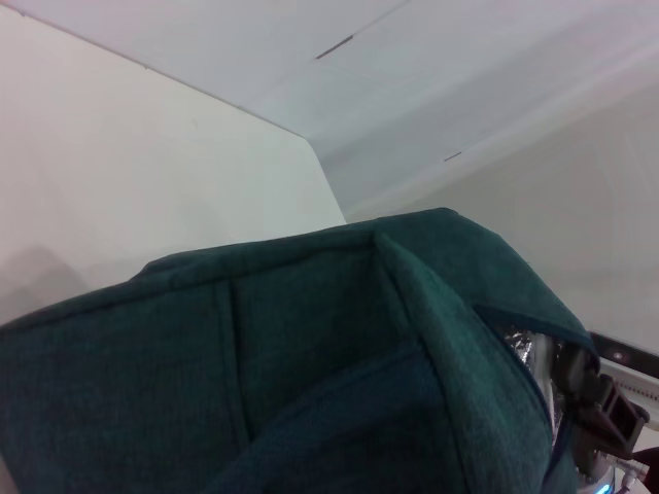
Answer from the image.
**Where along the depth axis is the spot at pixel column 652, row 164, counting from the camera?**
139.9cm.

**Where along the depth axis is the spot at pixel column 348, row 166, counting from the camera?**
102.4cm.

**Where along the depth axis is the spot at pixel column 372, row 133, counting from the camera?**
91.3cm.

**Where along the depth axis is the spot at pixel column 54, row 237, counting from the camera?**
33.0cm.

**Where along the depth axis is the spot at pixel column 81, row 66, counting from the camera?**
43.0cm.

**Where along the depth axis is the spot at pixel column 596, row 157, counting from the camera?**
141.6cm.

